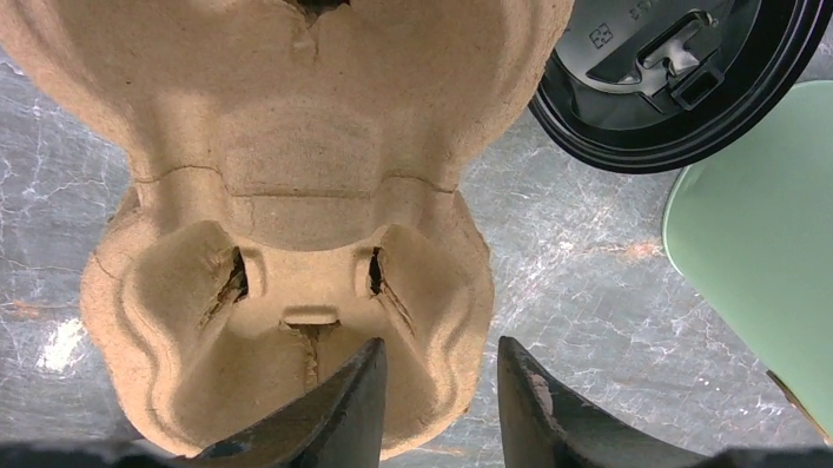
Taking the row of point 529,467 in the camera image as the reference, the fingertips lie above it.
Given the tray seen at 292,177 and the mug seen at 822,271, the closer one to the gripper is the tray.
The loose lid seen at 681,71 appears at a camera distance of 165 mm.
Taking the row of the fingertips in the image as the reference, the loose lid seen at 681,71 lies above it.
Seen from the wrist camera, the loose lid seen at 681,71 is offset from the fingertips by 79 mm to the right.
